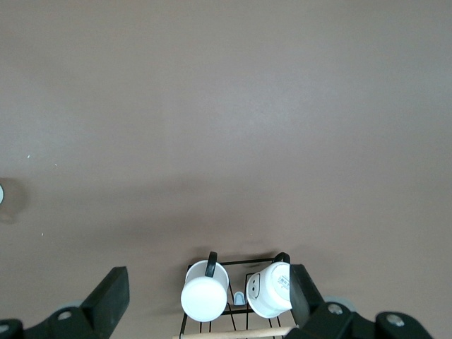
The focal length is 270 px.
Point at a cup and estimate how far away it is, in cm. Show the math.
Location: (205, 292)
Endpoints: (201, 321), (208, 258)
Apparent size = sqrt((208 - 201)^2 + (321 - 258)^2) = 63 px
True size ≈ 11.4 cm
Depth = focal length * true size / apparent size = 270 * 11.4 / 63 = 48.9 cm
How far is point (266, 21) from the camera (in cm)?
59.0
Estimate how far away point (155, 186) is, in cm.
63.3
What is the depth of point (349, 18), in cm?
59.2
